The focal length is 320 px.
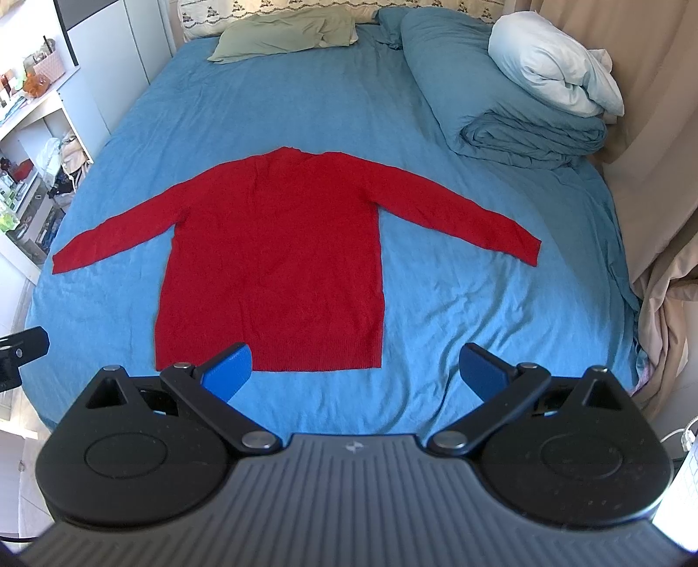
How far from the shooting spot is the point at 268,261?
0.653m

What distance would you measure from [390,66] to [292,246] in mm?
1033

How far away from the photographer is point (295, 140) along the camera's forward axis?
2.912 feet

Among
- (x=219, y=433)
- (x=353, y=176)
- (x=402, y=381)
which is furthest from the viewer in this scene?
(x=353, y=176)

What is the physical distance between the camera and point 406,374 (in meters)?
0.543

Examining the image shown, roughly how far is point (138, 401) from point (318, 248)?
615 mm

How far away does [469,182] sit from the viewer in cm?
77.9

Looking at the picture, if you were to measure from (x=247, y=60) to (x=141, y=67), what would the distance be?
0.630 metres

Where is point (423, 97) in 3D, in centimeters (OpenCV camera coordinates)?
(24.9, -67.1, 102.0)

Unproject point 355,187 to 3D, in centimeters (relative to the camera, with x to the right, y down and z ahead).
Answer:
(0.2, -22.8, 75.9)

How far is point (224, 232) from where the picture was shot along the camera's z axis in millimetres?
693

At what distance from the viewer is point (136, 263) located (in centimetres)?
65.3

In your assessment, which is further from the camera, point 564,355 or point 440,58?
point 440,58

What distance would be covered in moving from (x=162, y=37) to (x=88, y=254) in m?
1.515

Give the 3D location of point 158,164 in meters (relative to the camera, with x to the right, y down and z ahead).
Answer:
(-0.632, -0.379, 0.851)

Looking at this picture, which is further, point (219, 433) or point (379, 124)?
point (379, 124)

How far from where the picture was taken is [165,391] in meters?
0.077

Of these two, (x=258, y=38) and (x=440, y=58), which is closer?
(x=440, y=58)

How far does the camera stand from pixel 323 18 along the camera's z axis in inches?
48.63

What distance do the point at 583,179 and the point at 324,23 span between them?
1.392m

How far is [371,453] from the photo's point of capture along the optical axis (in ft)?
0.183

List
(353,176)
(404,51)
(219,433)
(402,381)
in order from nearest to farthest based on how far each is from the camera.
(219,433), (402,381), (353,176), (404,51)

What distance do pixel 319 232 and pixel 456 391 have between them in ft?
1.399
